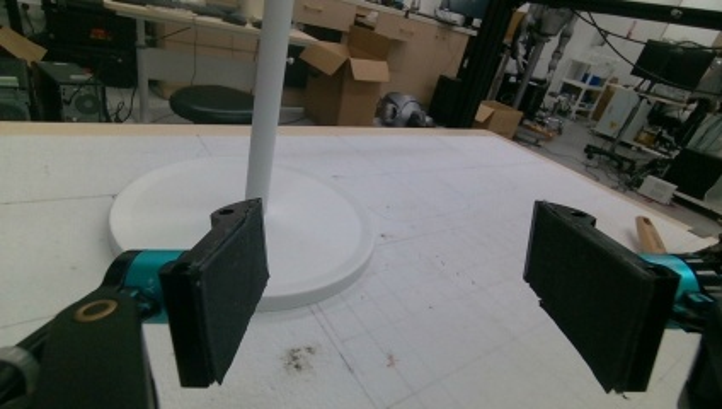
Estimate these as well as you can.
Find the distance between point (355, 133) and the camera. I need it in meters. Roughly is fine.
0.59 m
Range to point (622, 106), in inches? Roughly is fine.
147 in
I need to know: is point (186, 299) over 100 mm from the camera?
no
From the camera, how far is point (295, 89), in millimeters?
2771 mm
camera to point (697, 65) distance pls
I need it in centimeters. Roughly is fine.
306 cm
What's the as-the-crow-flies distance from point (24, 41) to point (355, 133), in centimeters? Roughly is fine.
247 cm
